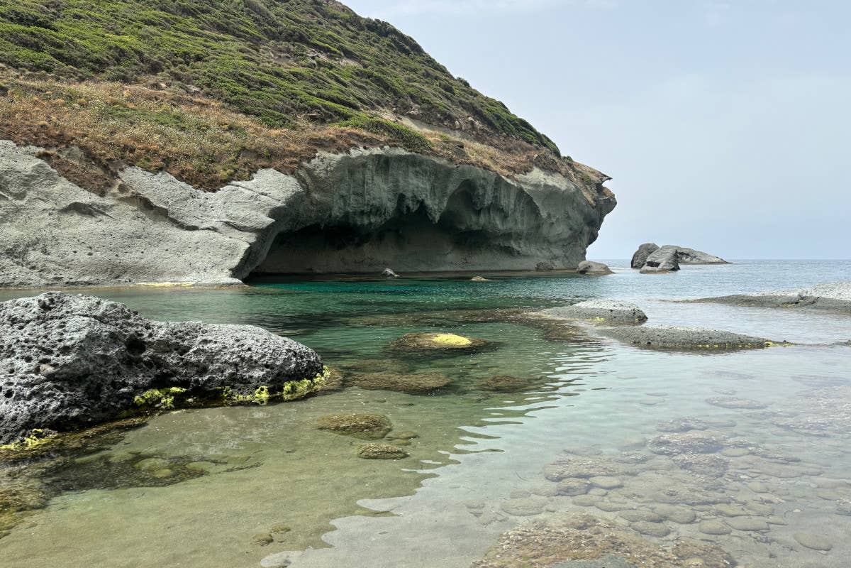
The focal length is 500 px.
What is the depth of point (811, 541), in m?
3.75
